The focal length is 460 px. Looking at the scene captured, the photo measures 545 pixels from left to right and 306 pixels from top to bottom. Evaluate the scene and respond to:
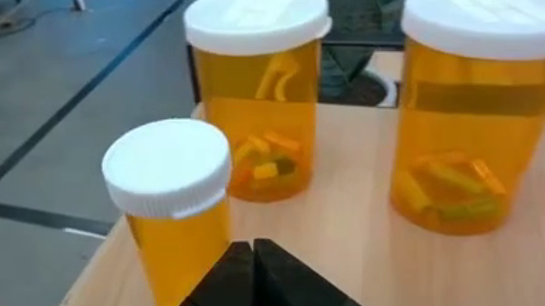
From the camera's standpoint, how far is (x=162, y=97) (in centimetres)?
229.7

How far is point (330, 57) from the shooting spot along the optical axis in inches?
14.02

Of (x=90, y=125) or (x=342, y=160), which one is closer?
(x=342, y=160)

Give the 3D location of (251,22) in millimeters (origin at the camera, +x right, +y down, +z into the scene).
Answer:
(-7, -39, 140)

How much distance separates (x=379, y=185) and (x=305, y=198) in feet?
0.092

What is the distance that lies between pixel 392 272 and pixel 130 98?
2303mm

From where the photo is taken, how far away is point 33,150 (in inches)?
76.58

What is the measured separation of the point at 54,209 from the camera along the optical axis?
1620mm

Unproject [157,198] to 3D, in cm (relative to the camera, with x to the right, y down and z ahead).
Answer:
(-2.2, 0.9, 8.6)

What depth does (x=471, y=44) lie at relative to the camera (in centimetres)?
12.0

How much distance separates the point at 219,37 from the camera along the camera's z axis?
0.446ft

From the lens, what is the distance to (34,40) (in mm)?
3025

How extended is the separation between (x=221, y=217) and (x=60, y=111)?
238.8cm

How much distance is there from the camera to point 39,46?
292.4 centimetres

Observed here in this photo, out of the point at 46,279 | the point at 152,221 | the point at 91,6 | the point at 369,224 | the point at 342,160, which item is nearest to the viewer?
the point at 152,221

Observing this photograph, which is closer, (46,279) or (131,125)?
(46,279)

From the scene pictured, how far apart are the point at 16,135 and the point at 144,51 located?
99.0 centimetres
